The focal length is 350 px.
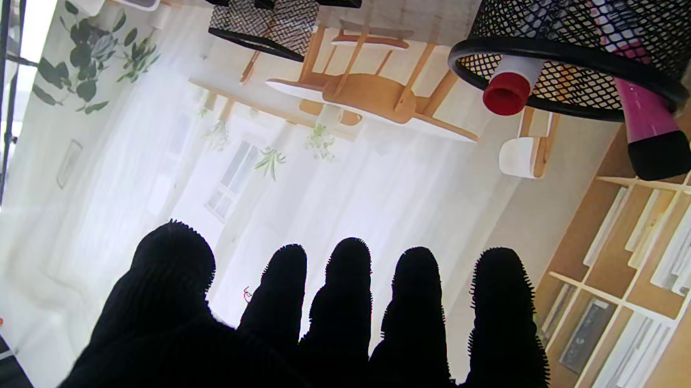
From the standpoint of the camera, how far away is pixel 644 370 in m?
0.32

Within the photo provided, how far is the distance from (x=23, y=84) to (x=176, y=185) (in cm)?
86.1

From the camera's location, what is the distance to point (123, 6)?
993 mm

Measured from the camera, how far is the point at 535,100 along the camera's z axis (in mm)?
189

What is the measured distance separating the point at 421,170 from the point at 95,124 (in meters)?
0.96

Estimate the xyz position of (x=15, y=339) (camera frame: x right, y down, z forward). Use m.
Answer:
(-0.955, 0.422, 0.946)

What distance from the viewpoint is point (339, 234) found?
499mm

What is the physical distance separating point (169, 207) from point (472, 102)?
0.64 metres

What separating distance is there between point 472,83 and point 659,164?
8.7 centimetres

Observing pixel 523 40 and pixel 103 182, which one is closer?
pixel 523 40

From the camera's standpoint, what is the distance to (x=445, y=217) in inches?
17.14

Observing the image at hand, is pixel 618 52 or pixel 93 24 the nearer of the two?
pixel 618 52

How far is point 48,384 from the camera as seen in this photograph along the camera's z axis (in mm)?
822

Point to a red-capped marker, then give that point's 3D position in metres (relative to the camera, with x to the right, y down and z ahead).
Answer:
(507, 87), at (0.055, -0.036, 0.122)

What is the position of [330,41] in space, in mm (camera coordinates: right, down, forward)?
(-27, -263, 610)

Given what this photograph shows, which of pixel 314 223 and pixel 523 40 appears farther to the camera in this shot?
pixel 314 223

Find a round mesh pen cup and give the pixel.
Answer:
(577, 26)

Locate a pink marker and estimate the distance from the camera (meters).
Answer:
(645,122), 0.132 meters

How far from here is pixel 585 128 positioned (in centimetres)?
38.9

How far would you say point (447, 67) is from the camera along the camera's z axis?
0.48 m
